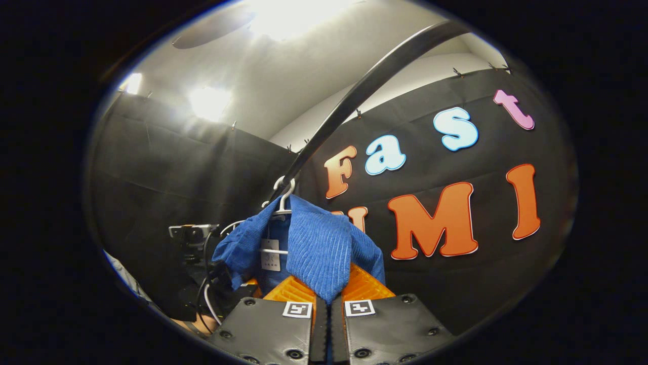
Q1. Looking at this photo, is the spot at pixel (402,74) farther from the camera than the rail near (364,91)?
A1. Yes

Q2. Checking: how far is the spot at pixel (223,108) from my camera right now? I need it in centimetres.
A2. 183.4 centimetres

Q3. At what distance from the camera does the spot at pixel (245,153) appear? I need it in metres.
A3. 1.146 metres

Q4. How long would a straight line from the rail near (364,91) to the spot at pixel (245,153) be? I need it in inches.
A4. 48.5 inches

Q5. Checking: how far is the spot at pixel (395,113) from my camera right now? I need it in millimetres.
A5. 831 millimetres

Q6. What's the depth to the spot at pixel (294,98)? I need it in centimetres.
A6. 203.6 centimetres

